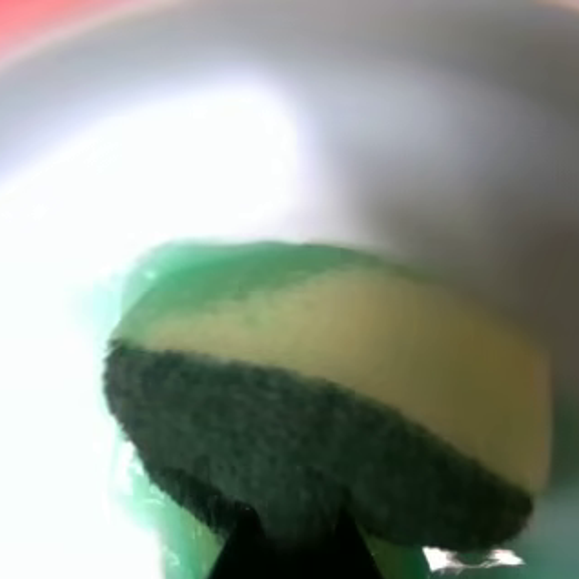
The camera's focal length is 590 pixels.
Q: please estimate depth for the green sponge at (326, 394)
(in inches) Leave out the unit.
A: 3.4
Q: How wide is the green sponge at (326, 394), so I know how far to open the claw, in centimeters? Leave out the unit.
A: 4.2
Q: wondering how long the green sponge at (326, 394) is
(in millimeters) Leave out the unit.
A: 72
